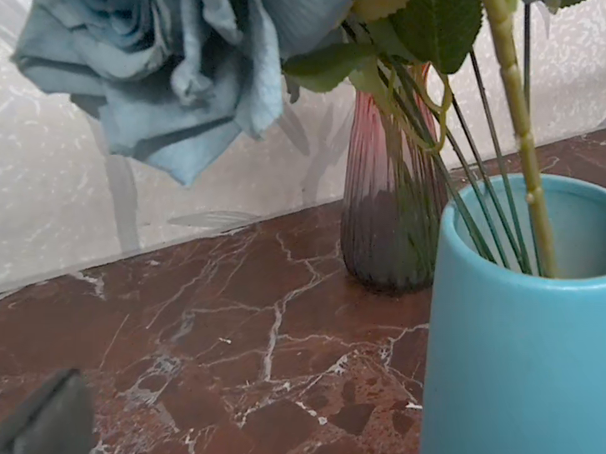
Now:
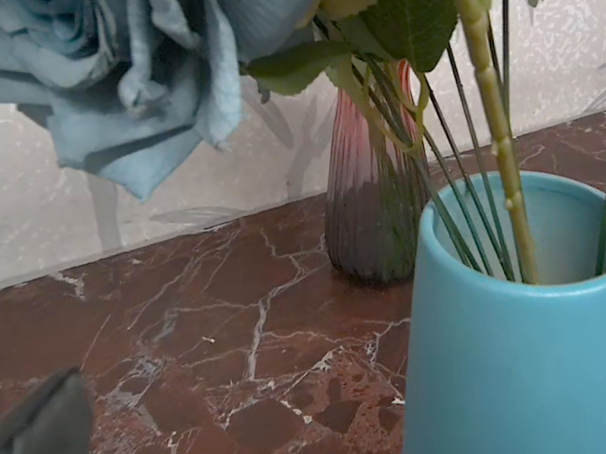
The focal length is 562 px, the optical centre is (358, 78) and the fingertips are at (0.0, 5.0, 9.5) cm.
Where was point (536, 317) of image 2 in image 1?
[551, 310]
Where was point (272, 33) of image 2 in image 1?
[312, 32]
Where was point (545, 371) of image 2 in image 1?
[559, 364]
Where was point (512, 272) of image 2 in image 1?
[530, 267]
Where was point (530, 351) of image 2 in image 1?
[545, 343]
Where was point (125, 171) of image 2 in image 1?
[171, 158]
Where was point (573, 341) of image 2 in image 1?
[585, 334]
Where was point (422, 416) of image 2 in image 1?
[438, 414]
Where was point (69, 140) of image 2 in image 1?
[122, 128]
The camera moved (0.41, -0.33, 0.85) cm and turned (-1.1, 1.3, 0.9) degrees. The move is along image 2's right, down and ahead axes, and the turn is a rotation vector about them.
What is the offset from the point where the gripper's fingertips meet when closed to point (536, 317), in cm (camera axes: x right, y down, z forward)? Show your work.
Match in image 1: (551, 310)
Lens distortion: small
Corrected for the turn = (551, 310) rotated by (1.1, -1.3, -0.9) degrees = (539, 293)
Shift in y = 293 - 317 = -24 px
Pixels from centre = 293 - 78 = 215 px
Depth = (focal length × move down - pixels from centre × move ahead) / shift = (562 × (-0.33) - 215 × 0.85) / (-24) = (-185.46 - 182.75) / (-24) = -368.21 / (-24) = 15.3 cm
Right of the camera ≈ 4.8 cm
Down from the camera ≈ 6.1 cm
Offset = (right, down, depth) - fingertips = (4.8, 6.1, 15.3) - (0.0, 5.0, 9.5) = (4.8, 1.1, 5.8) cm
Between the fingers? no
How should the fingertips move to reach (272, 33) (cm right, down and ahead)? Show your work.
Match in image 1: (312, 32)
Lens distortion: small
Corrected for the turn = (312, 32) rotated by (1.1, -1.3, -0.9) degrees = (298, 22)
Shift in x = 298 - 272 = 26 px
Pixels from centre = 298 - 358 = -60 px
Depth = (focal length × move right - pixels from centre × move ahead) / shift = (562 × 0.41 - (-60) × 0.85) / 26 = (230.42 - (-51)) / 26 = 281.42 / 26 = 10.8 cm
Right of the camera = (x - centre x) × depth / focal length = (272 - 358) × 10.8 / 562 = -1.7 cm
Down from the camera = (y - centre y) × depth / focal length = (33 - 78) × 10.8 / 562 = -0.9 cm
Offset = (right, down, depth) - fingertips = (-1.7, -0.9, 10.8) - (0.0, 5.0, 9.5) = (-1.7, -5.9, 1.3) cm
Between the fingers? no
